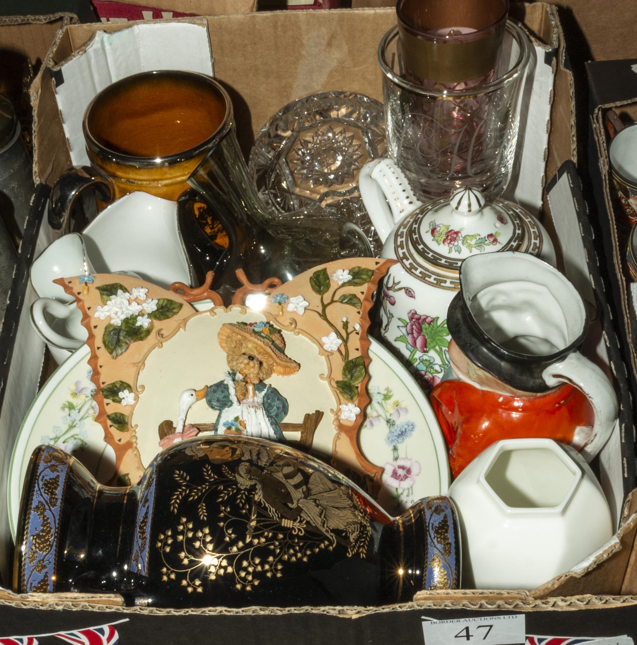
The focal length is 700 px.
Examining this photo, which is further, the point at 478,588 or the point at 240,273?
the point at 240,273

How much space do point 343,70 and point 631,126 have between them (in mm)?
353

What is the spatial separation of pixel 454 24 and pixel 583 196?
22cm

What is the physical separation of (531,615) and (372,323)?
0.34 m

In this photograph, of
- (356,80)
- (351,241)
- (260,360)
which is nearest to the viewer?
(260,360)

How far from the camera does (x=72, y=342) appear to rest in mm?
608

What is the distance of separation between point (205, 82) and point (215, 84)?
15mm

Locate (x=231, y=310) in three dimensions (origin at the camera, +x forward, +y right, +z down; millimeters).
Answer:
(578, -72, -10)

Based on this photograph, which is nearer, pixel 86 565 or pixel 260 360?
pixel 86 565

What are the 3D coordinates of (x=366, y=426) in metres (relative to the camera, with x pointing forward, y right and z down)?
(0.59, 0.04, 0.09)

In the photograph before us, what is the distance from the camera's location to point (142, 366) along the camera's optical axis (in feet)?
1.86

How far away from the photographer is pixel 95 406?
59cm

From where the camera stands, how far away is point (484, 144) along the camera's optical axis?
719 mm

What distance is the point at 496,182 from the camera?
75 centimetres

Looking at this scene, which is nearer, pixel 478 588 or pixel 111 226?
pixel 478 588

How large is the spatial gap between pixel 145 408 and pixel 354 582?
231 mm

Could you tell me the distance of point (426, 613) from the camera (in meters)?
0.36

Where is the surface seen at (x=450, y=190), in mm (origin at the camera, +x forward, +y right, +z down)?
(730, 137, -137)

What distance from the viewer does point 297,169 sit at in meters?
0.88

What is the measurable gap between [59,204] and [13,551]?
0.32 meters

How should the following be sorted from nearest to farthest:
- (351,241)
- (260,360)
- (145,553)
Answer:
(145,553) → (260,360) → (351,241)

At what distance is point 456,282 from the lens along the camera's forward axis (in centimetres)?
58

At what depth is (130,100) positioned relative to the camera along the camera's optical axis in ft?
2.41
